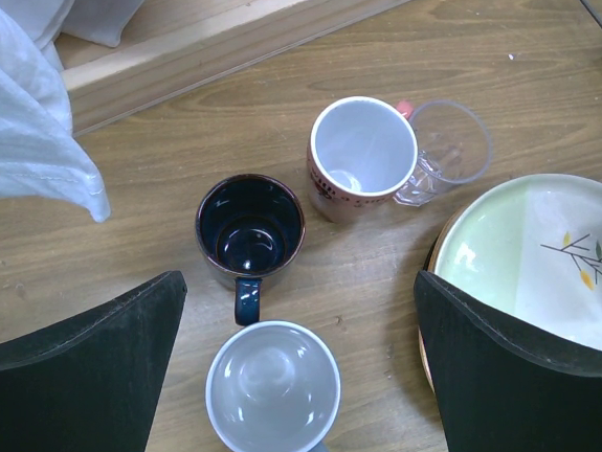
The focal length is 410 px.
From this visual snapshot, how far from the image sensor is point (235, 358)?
25.2cm

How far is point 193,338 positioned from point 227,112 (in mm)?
184

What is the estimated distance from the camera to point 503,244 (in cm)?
29.1

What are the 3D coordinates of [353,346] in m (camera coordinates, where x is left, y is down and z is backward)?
(-0.039, 0.090, -0.304)

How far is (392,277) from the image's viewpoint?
0.322m

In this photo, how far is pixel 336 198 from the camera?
26.0cm

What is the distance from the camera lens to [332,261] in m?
0.321

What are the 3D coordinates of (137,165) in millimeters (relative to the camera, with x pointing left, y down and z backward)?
(128, -47, -325)

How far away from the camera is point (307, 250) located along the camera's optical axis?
12.65 inches

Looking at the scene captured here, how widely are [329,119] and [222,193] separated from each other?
3.29 inches

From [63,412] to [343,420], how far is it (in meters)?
0.243

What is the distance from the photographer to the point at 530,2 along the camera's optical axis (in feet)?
1.396

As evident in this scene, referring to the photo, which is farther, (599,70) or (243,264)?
(599,70)

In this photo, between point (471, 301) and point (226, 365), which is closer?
point (471, 301)

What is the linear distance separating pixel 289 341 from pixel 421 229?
153 millimetres

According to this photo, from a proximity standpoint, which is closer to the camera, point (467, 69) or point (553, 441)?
point (553, 441)

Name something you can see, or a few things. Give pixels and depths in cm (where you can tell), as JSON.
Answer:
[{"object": "pale grey mug", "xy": [273, 391], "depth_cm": 27.8}, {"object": "red patterned band", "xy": [362, 157]}, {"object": "clear glass", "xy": [449, 147]}, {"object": "dark blue mug", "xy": [251, 228], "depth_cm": 30.5}]

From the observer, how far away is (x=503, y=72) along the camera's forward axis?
0.395 m
